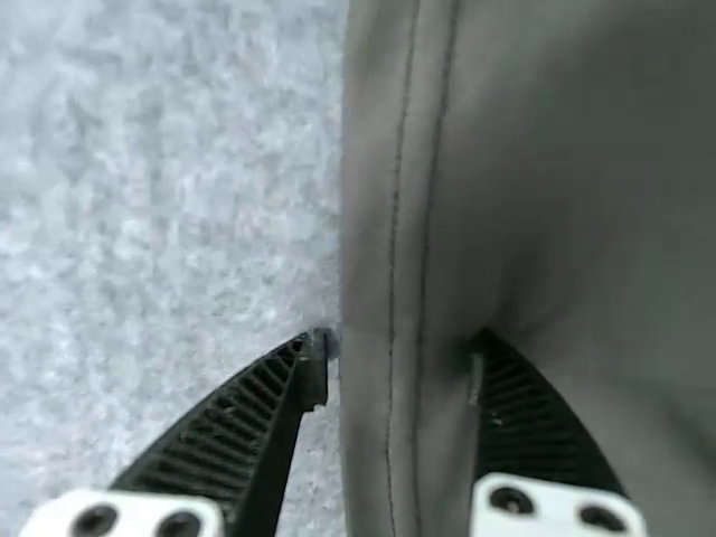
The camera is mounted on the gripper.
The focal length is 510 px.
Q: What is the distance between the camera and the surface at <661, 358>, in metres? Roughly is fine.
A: Depth: 0.12 metres.
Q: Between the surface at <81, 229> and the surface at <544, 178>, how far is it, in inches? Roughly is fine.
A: It comes to 4 inches.
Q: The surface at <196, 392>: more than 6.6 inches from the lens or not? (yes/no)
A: No
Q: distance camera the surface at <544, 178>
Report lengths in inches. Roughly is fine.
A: It's about 4 inches away.
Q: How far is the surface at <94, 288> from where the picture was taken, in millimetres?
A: It's roughly 116 millimetres from the lens.
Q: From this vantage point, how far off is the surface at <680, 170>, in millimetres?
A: It's roughly 102 millimetres from the lens.
